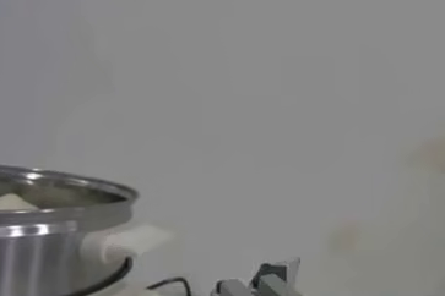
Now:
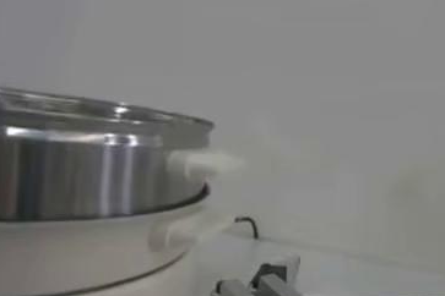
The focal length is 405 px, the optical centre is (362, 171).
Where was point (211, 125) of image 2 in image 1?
[134, 195]
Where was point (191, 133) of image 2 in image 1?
[110, 212]
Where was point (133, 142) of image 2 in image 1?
[41, 231]
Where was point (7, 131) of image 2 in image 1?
out of view
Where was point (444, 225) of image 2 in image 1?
[381, 275]
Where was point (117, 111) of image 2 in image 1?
[28, 177]
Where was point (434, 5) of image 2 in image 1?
[365, 64]
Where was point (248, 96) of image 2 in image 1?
[180, 150]
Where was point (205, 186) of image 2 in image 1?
[126, 260]
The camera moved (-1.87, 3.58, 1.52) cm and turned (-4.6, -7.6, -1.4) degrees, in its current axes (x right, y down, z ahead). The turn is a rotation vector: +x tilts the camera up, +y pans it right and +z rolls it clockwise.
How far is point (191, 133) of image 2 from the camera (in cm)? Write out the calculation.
Same point in image 1: (110, 212)
Lens distortion: small
With the camera's turn undone = (110, 212) rotated by (4.6, 7.6, 1.4) degrees = (180, 173)
Disparity in y = 173 - 133 = 40 px
Pixels from centre = 173 - 171 = 2 px
Depth = (focal length × move down - pixels from centre × move ahead) / disparity = (405 × 3.58 - 2 × 1.52) / 40 = (1449.9 - 3.04) / 40 = 1446.86 / 40 = 36.2 cm
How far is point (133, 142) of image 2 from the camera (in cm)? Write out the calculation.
Same point in image 1: (41, 231)
Lens distortion: small
With the camera's turn undone = (41, 231) rotated by (4.6, 7.6, 1.4) degrees = (122, 188)
Disparity in y = 188 - 142 = 46 px
Pixels from centre = 188 - 171 = 17 px
Depth = (focal length × move down - pixels from centre × move ahead) / disparity = (405 × 3.58 - 17 × 1.52) / 46 = (1449.9 - 25.84) / 46 = 1424.06 / 46 = 31.0 cm
